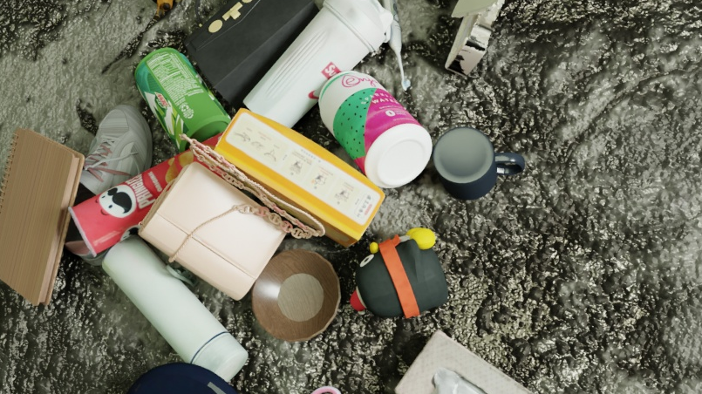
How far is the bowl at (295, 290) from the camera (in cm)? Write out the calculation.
Edge pixels: (295, 249), (295, 341)
True span across the view ≈ 11.7 cm
Apparent span = 341 - 249 = 92 px
Focal length ≈ 800 px
Distance = focal length × true span / apparent span = 800 × 11.7 / 92 = 101.7 cm
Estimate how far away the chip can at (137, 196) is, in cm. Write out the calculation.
Edge pixels: (72, 220), (193, 158)
True span across the view ≈ 17.9 cm
Apparent span = √((193 - 72)² + (220 - 158)²) = 136 px
Distance = focal length × true span / apparent span = 800 × 17.9 / 136 = 105.3 cm
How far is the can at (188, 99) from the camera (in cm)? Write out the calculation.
Edge pixels: (149, 53), (207, 139)
True span across the view ≈ 14.4 cm
Apparent span = √((207 - 149)² + (139 - 53)²) = 104 px
Distance = focal length × true span / apparent span = 800 × 14.4 / 104 = 110.8 cm
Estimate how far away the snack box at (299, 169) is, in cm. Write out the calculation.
Edge pixels: (231, 119), (370, 224)
True span across the view ≈ 21.0 cm
Apparent span = √((370 - 231)² + (224 - 119)²) = 174 px
Distance = focal length × true span / apparent span = 800 × 21.0 / 174 = 96.6 cm
